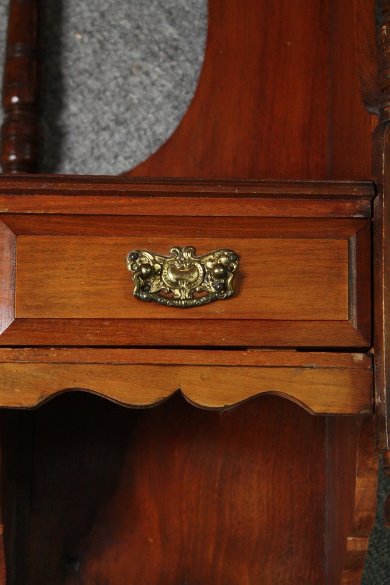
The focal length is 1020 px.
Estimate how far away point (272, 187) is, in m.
0.85
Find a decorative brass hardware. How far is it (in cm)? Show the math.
Location: (183, 276)
Edge pixels: (133, 276), (232, 276)
Size in pixels = 232 - 133 = 99 px
Actual size ≈ 8.3 cm
Depth = focal length × actual size / size in pixels = 1020 × 8.3 / 99 = 85.5 cm
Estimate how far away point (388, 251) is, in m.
0.84
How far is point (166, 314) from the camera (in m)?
0.85
